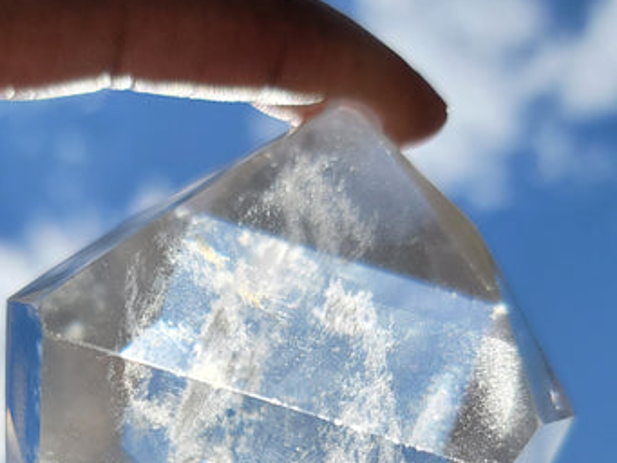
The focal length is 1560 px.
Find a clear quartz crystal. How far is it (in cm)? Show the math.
Location: (295, 384)
Endpoints: (13, 313), (556, 449)
Apparent size = √((556 − 13)² + (449 − 313)²) = 560 px
Real size ≈ 6.6 cm
Distance = focal length × real size ÷ apparent size = 1560 × 6.6 ÷ 560 = 18.4 cm
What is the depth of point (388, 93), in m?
0.210
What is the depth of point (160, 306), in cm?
18.4
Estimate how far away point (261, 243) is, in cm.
18.3
